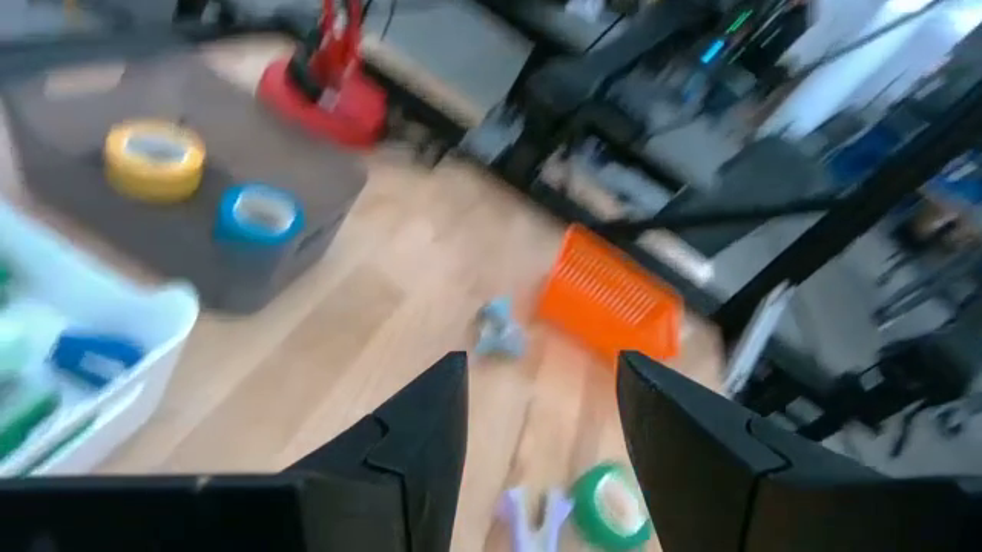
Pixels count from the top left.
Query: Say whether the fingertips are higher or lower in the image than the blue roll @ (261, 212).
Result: The fingertips are lower in the image.
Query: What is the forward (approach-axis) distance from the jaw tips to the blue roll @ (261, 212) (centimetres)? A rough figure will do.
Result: Estimated 29 cm.
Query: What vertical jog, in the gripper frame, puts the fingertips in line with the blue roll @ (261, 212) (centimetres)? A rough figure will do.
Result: The gripper should go 3 cm down.
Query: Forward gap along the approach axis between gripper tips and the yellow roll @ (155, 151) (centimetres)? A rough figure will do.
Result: That'd be 28 cm.
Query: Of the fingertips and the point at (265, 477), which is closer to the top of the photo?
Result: The fingertips are closer to the top edge than the point at (265, 477).
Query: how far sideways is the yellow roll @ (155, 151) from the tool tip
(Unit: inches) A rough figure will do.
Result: My estimate is 11 in left.
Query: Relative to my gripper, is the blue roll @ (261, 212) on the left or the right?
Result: Easy: left.
